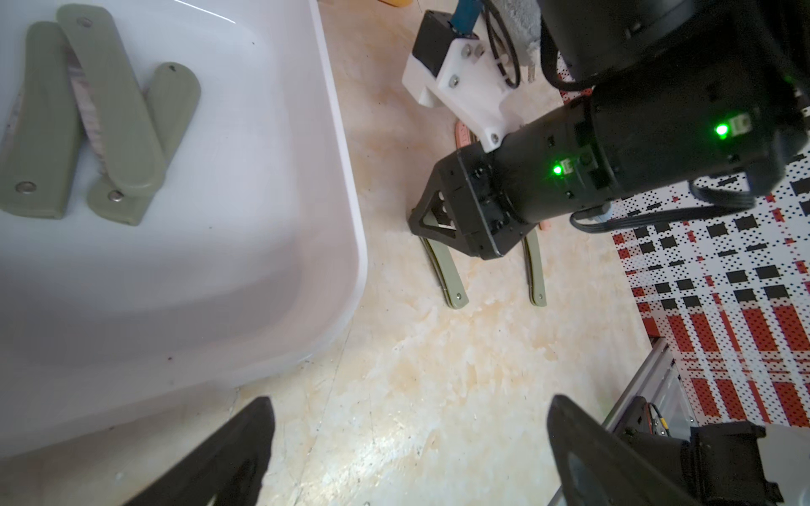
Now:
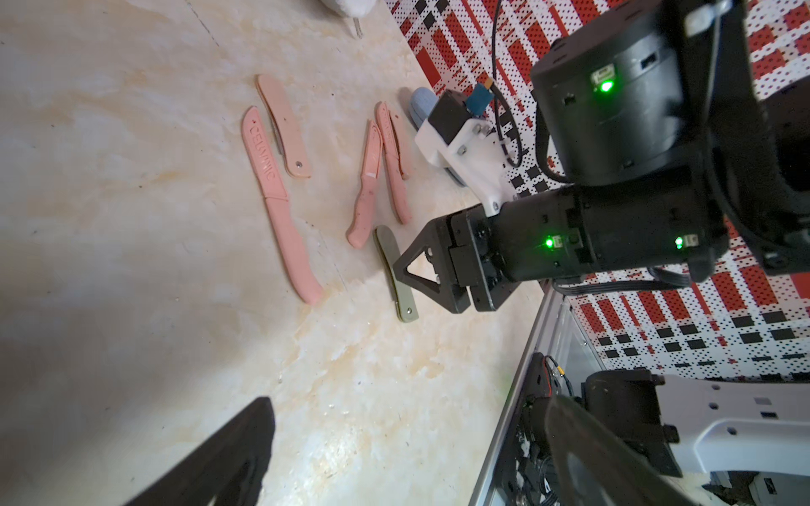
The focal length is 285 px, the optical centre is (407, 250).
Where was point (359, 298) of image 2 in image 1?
[506, 272]
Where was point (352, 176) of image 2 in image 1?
hidden
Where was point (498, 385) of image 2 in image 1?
[600, 404]
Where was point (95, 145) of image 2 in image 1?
[393, 120]
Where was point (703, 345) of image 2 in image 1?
out of view
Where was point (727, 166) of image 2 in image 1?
moved
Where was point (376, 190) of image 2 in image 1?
hidden
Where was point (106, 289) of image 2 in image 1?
[388, 200]
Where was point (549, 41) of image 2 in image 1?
hidden
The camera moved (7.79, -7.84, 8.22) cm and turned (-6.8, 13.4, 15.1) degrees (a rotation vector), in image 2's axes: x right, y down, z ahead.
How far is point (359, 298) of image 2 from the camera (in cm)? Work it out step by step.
Same point in image 1: (506, 272)
Lens distortion: small
Corrected for the turn = (506, 272) rotated by (6.8, -13.4, -15.1) degrees = (434, 221)
Parallax in y = 221 - 298 = -77 px
Pixels from centre = 221 - 250 = -29 px
Depth = (focal length * move down - pixels from centre * move ahead) / parallax = (285 * (-7.84) - (-29) * 8.22) / (-77) = (-2234.4 - (-238.38)) / (-77) = -1996.02 / (-77) = 25.9 cm
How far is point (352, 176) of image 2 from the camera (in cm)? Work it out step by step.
Same point in image 1: hidden, so can't triangulate
Estimated depth ≈ 30.8 cm
